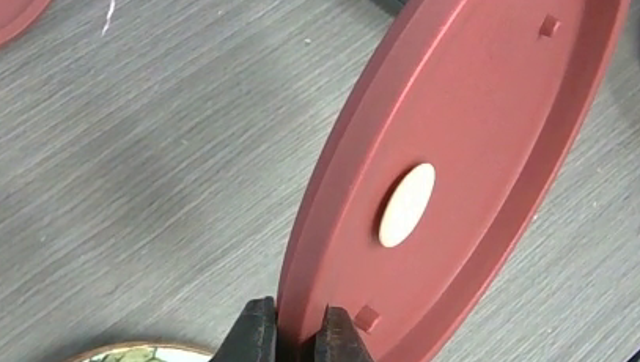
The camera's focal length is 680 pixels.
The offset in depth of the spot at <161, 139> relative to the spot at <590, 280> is -3.4 in.
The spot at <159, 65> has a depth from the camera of 15.1 in.
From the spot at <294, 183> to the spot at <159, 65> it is 4.0 in.
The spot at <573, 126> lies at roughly 8.5 in from the camera.
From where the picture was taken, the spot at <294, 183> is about 15.9 in away.
